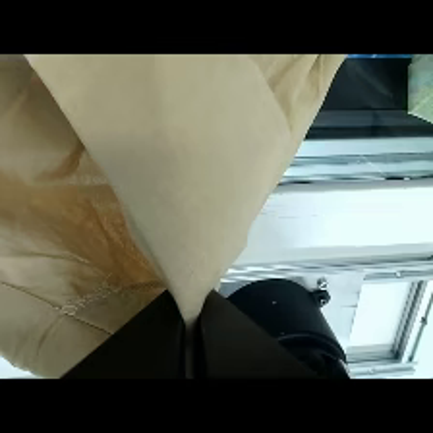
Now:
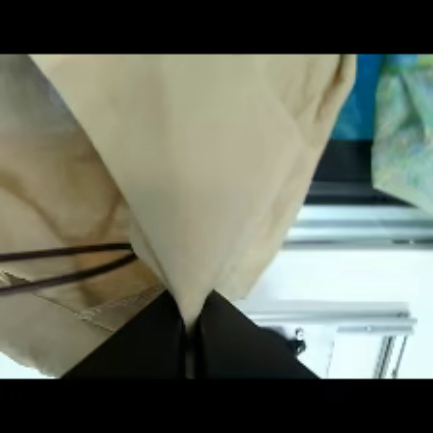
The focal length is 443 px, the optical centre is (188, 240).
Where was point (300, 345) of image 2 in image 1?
[323, 295]
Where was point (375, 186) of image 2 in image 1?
[412, 112]
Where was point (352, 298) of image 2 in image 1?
[380, 242]
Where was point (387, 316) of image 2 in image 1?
[418, 259]
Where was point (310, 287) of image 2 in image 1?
[333, 232]
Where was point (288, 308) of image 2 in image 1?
[310, 257]
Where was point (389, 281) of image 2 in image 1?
[422, 220]
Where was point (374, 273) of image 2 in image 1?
[405, 212]
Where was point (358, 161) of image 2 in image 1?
[391, 79]
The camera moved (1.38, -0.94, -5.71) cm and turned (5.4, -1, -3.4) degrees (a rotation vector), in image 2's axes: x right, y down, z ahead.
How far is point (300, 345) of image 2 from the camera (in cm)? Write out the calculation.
In image 1: (323, 295)
Lens distortion: small
With the camera's turn undone = (323, 295) rotated by (-5.4, 1, 3.4) degrees = (329, 347)
Parallax in x = 329 - 300 = 29 px
Pixels from centre = 329 - 188 = 141 px
Depth = (focal length × move right - pixels from centre × move ahead) / parallax = (443 × 1.38 - 141 × (-5.71)) / 29 = (611.34 - (-805.11)) / 29 = 1416.45 / 29 = 48.8 cm
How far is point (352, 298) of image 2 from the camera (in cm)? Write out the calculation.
In image 1: (380, 242)
Lens distortion: small
With the camera's turn undone = (380, 242) rotated by (-5.4, 1, 3.4) degrees = (389, 296)
Parallax in x = 389 - 352 = 37 px
Pixels from centre = 389 - 188 = 201 px
Depth = (focal length × move right - pixels from centre × move ahead) / parallax = (443 × 1.38 - 201 × (-5.71)) / 37 = (611.34 - (-1147.71)) / 37 = 1759.05 / 37 = 47.5 cm
